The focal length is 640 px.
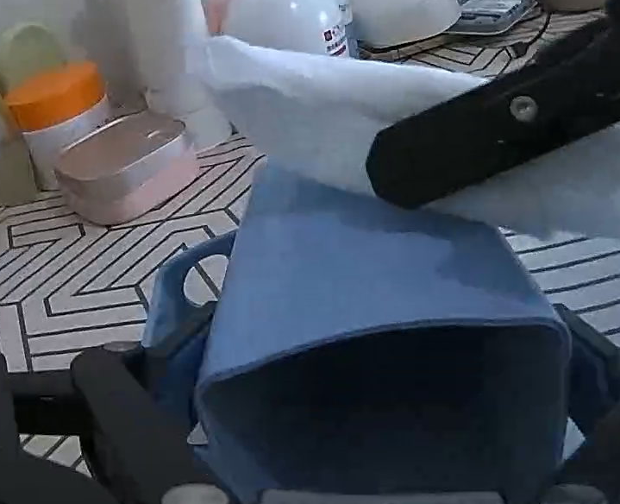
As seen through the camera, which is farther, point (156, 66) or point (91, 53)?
point (91, 53)

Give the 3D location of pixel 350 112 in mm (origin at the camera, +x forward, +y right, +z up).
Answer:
(134, 8, 29)

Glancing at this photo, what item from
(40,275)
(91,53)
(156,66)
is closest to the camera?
(40,275)

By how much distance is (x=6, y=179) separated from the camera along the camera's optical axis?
359mm

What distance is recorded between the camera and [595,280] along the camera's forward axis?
0.700 feet

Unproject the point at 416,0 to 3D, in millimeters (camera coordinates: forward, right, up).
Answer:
(410, 71, 169)

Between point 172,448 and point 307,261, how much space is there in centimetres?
5.6

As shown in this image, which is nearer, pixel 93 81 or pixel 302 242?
pixel 302 242

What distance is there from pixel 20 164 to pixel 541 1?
0.404 meters

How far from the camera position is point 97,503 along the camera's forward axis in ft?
0.212

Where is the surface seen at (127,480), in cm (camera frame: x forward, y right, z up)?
(7.0, -2.2, -2.7)

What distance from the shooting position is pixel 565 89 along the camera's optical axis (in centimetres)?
10.2

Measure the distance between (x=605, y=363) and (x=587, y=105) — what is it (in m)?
0.046

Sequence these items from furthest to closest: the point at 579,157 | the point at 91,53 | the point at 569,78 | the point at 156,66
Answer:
1. the point at 91,53
2. the point at 156,66
3. the point at 579,157
4. the point at 569,78

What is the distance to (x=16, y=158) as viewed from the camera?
0.358 m

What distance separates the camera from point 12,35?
38.9cm

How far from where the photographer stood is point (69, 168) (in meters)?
0.323

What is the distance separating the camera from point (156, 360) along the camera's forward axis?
0.379 feet

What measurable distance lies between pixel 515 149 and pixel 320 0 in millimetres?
266

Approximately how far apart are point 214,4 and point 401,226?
0.282 metres

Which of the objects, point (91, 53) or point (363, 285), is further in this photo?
point (91, 53)

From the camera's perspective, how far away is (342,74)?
0.132 meters

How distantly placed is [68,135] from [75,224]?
0.062 meters
